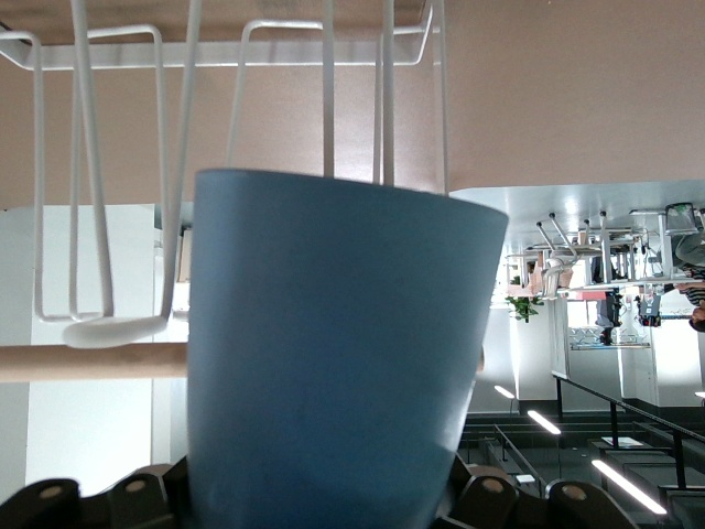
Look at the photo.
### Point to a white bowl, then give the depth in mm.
not found

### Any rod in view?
yes

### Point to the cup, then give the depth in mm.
(332, 353), 80mm

